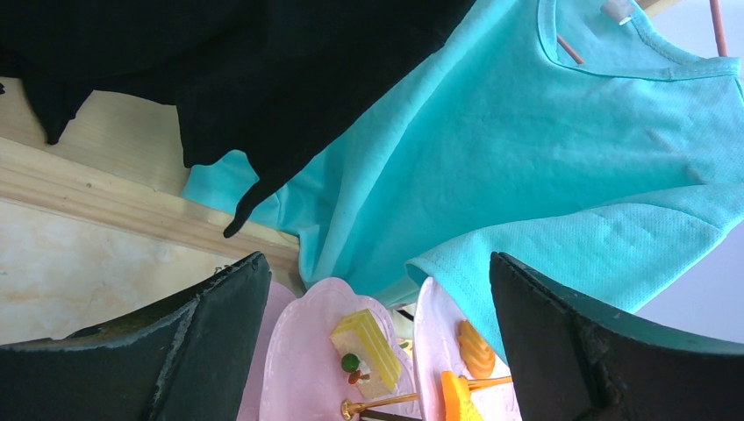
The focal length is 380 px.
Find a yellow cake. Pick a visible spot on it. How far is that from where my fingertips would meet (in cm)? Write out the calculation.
Where the fingertips would meet: at (378, 260), depth ≈ 14.9 cm
Yellow cake: at (357, 338), depth ≈ 32.1 cm
Forward = object depth − fingertip depth = 32.1 − 14.9 = 17.2 cm
Right of the fingertips ≈ -1.8 cm
Down from the fingertips ≈ 8.9 cm
Total distance = √(forward² + right² + down²) = √(17.2² + (-1.8)² + 8.9²) = 19.4 cm
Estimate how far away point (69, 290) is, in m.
0.272
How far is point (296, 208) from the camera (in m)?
0.447
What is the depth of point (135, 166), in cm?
34.9
